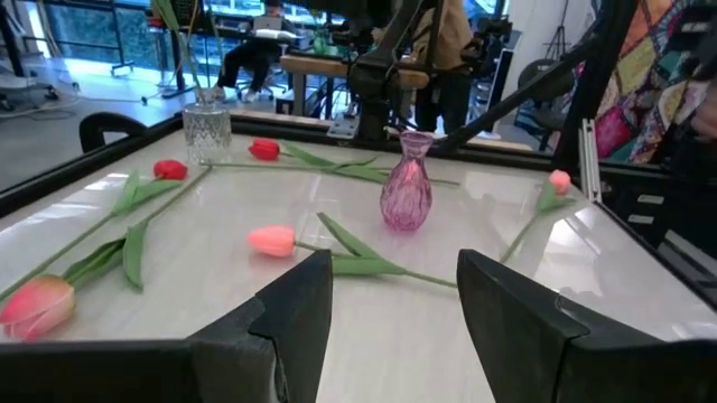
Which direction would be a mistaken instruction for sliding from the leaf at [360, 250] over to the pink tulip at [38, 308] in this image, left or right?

right

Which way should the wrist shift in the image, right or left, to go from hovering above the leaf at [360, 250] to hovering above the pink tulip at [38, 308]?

left

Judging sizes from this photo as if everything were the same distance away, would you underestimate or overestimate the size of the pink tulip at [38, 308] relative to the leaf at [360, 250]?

overestimate

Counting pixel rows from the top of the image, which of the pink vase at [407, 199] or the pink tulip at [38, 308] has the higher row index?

the pink tulip

